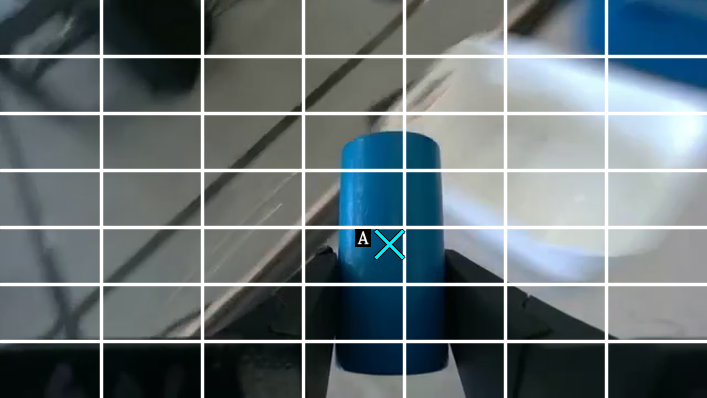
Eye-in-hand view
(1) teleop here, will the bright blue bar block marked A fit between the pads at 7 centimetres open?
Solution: yes
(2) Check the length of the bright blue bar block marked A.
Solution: roughly 6.2 centimetres
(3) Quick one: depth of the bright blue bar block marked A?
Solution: roughly 9.1 centimetres
